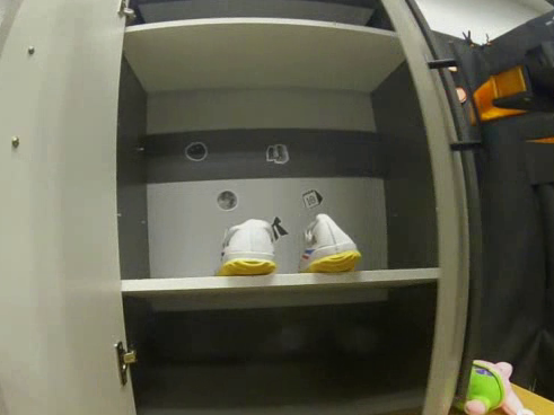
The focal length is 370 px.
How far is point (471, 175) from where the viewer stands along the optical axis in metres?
0.432

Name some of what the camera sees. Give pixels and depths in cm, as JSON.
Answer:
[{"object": "grey shoe cabinet", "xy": [262, 54], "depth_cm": 60.0}]

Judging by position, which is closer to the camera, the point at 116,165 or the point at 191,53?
the point at 116,165

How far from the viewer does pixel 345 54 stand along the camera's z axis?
59.7cm

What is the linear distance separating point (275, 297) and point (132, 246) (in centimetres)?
28.1

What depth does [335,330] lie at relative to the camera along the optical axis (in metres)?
0.656

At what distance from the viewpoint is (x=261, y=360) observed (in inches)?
23.51

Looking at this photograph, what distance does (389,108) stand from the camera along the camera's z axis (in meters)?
0.673

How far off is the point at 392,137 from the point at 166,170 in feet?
1.487

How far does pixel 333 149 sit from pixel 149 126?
381 mm

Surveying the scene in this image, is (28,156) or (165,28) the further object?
(165,28)

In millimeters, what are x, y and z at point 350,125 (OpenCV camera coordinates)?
(160, -205, 758)

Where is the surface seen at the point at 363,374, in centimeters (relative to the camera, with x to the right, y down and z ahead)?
(15.1, 29.6, 51.4)

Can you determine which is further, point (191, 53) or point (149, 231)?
point (149, 231)

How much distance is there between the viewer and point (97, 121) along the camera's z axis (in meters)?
0.373

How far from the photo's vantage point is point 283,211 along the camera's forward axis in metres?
0.728

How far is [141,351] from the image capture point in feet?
1.561

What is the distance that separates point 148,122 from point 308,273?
19.95 inches
